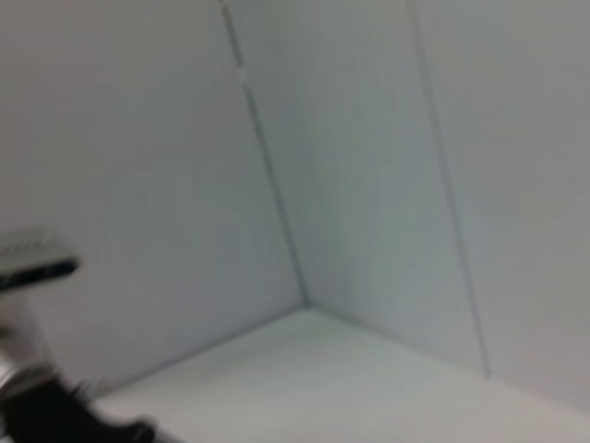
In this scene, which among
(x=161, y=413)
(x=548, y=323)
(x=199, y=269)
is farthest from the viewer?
(x=199, y=269)

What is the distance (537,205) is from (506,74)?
0.107 meters

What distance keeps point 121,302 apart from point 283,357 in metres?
0.248

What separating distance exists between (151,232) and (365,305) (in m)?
0.325

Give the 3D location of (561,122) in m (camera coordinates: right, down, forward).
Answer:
(0.189, -0.073, 0.410)

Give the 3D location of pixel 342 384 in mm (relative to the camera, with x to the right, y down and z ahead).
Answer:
(48, 189, 654)

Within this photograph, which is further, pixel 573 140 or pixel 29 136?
pixel 29 136

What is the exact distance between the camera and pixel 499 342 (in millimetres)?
556

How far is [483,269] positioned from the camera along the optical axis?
0.537 m

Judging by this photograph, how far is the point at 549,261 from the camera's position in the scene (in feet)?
1.527

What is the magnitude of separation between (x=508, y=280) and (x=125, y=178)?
529 mm

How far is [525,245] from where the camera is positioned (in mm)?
480

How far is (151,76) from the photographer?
79.1 centimetres

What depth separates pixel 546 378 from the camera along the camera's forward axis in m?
0.520

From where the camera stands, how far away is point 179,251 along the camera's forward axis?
83.5cm

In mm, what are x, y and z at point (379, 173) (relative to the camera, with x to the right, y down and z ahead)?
(87, -55, 625)

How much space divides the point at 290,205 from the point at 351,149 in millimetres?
214

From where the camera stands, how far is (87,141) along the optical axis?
0.763 m

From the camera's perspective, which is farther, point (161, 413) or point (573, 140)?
point (161, 413)

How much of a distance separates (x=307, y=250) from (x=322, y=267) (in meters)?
0.040

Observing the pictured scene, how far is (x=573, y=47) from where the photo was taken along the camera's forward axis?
38.5 centimetres

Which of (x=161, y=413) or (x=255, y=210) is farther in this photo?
(x=255, y=210)

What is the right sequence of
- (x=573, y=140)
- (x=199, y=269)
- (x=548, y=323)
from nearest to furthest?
(x=573, y=140), (x=548, y=323), (x=199, y=269)
